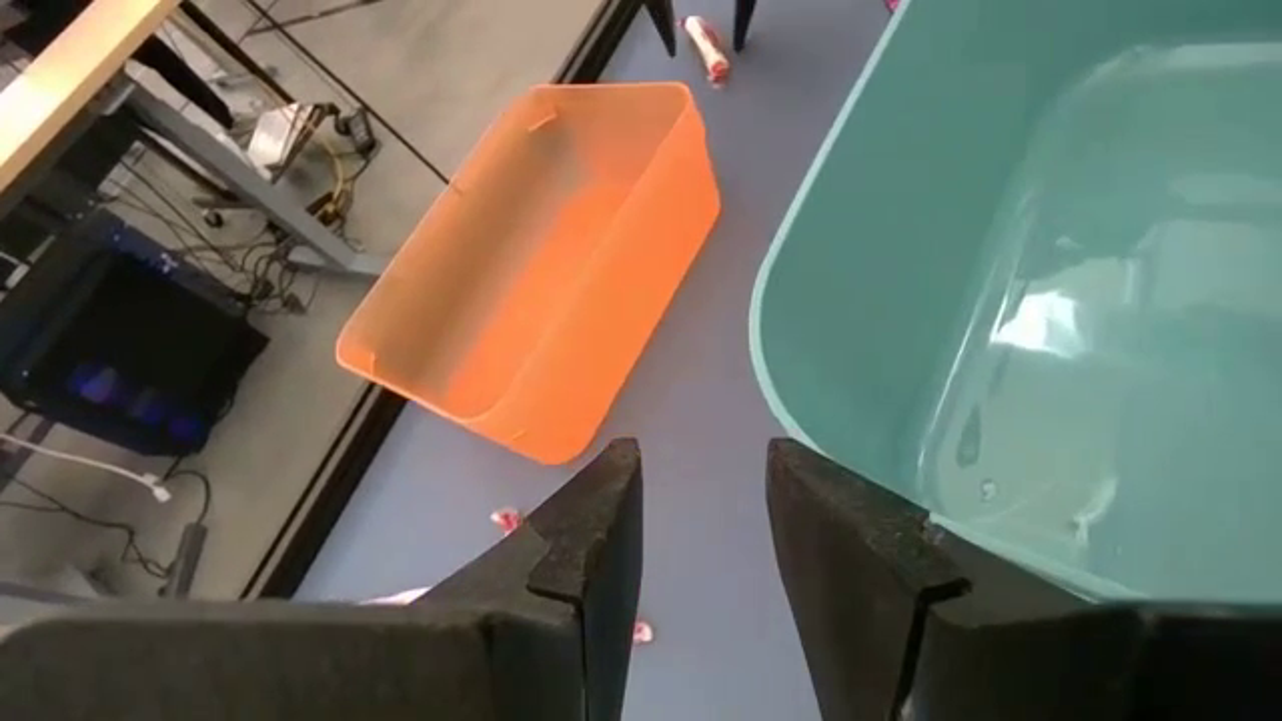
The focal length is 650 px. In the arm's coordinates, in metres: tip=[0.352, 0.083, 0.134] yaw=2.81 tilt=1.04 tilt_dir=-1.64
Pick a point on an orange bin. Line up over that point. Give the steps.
Orange bin: at (505, 319)
Spot straight below the gripper: (848, 652)
Error right in the image ≈ -0.155 m
Error up in the image ≈ 0.189 m
Image right, in the arm's axes = (cos(yaw), sin(yaw)) = (cos(2.81), sin(2.81)) = (-0.946, 0.326)
Image up, in the arm's axes = (-sin(yaw), cos(yaw)) = (-0.326, -0.946)
Move = error right × image right + error up × image up = -0.155 × (-0.946, 0.326) + 0.189 × (-0.326, -0.946) = (0.085, -0.229) m
New position = tip + move = (0.352, 0.083) + (0.085, -0.229) = (0.437, -0.146) m
Distance to move = √(0.085² + (-0.229)²) = 0.244 m
Lined up to begin with (within 0.02 m)? 0.244 ≥ 0.02, so no
